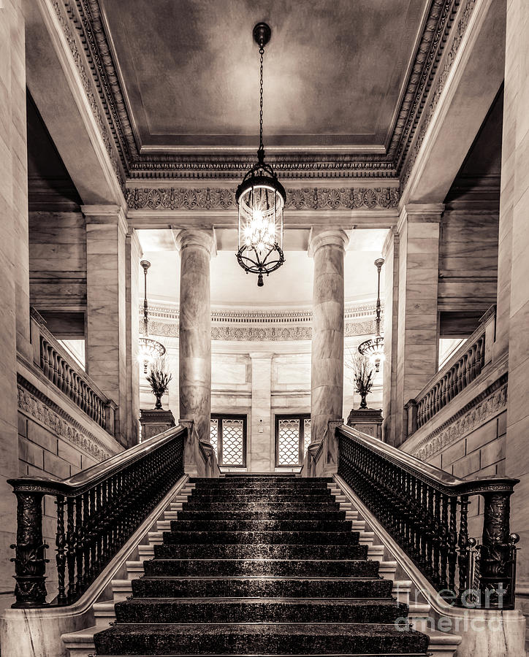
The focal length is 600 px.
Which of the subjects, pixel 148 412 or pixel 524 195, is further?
pixel 148 412

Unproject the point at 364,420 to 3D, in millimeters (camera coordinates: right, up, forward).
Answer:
(1680, -1534, 10000)

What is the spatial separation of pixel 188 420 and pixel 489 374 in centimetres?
473

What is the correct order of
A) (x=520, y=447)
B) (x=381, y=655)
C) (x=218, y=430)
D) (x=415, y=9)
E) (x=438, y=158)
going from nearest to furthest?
1. (x=381, y=655)
2. (x=520, y=447)
3. (x=415, y=9)
4. (x=438, y=158)
5. (x=218, y=430)

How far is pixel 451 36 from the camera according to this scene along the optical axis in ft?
23.9

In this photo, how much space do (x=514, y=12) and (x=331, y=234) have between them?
5402 mm

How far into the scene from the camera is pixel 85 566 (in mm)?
3936

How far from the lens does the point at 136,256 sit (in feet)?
35.3

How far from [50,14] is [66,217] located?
13.0 ft

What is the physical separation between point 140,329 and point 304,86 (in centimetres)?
862

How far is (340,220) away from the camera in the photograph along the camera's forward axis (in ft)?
33.8

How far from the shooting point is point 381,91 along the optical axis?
873 centimetres

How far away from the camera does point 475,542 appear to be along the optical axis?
3.50 meters

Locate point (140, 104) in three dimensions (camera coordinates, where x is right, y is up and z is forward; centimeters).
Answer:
(-185, 335, 891)

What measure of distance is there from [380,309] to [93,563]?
37.8 ft

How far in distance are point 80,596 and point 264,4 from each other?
264 inches

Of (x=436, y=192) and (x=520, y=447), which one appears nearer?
(x=520, y=447)

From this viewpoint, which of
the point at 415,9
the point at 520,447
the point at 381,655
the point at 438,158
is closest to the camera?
the point at 381,655

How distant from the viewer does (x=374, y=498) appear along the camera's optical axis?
570 centimetres

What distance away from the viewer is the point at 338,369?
9.82 m

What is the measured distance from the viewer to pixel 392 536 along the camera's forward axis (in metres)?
4.90

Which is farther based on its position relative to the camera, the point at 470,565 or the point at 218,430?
the point at 218,430

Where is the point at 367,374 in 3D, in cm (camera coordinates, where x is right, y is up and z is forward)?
(220, -99, 1281)
